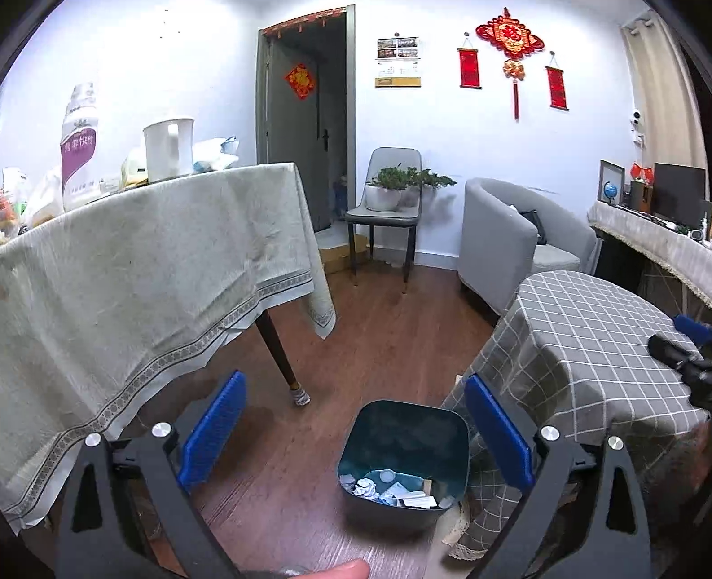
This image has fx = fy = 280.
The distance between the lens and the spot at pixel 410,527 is 0.386 meters.
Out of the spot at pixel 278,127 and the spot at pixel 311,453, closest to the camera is the spot at pixel 311,453.
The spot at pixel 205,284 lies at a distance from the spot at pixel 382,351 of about 0.853 meters.
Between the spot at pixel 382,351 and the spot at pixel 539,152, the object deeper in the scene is the spot at pixel 539,152.
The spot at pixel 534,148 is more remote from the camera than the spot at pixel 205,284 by 0.980 meters.
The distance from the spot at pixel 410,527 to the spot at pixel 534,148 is 2.001 meters.
